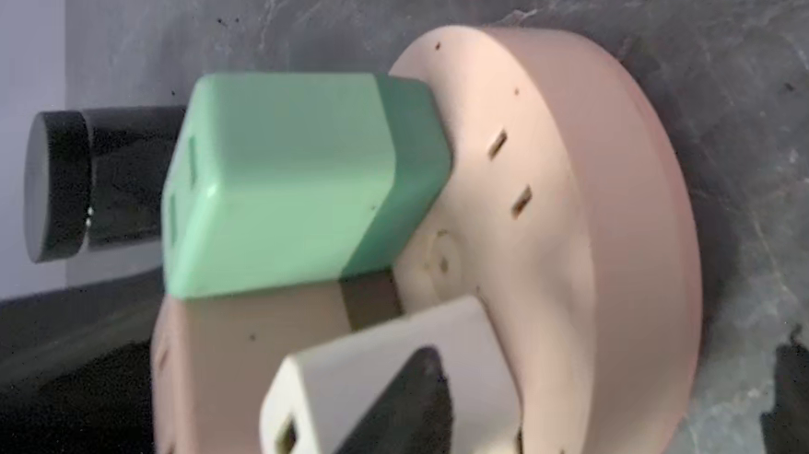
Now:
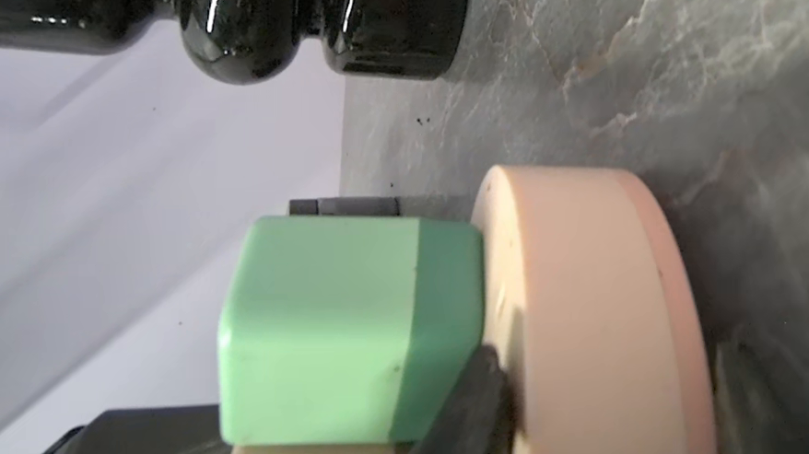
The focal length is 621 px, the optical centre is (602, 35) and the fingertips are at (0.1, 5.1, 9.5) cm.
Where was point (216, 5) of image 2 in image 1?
out of view
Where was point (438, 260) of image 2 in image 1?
[400, 110]
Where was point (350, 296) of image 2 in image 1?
[325, 143]
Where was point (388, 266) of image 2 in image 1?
[358, 116]
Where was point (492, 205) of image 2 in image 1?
[450, 61]
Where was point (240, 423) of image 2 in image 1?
[196, 275]
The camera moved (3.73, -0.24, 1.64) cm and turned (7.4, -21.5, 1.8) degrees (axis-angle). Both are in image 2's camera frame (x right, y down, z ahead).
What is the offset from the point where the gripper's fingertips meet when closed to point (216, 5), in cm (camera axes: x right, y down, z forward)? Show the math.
Same point in image 1: out of view, so can't triangulate
Depth ≈ 24.4 cm
Right of the camera ≈ -15.3 cm
Down from the camera ≈ -1.1 cm
Offset = (right, down, depth) - fingertips = (-15.3, -1.1, 24.4) - (0.1, 5.1, 9.5) = (-15.4, -6.2, 14.9) cm
Would the fingertips close on that exact spot? no
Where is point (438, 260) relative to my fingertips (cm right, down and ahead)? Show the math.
Same point in image 1: (400, 110)
Lens distortion: small
Without the rotation = (400, 110) rotated by (-7.4, 21.5, -1.8) degrees = (642, 191)
Disparity in x = 642 - 438 = 204 px
Pixels from centre = 642 - 602 = 40 px
Depth = (focal length · move right - pixels from centre · move ahead) / disparity = (621 · 3.73 - 40 · 1.64) / 204 = (2316.33 - 65.6) / 204 = 2250.73 / 204 = 11.0 cm
Right of the camera ≈ -2.9 cm
Down from the camera ≈ 3.7 cm
Offset = (right, down, depth) - fingertips = (-2.9, 3.7, 11.0) - (0.1, 5.1, 9.5) = (-3.0, -1.4, 1.5) cm
Would the fingertips close on that exact spot? no
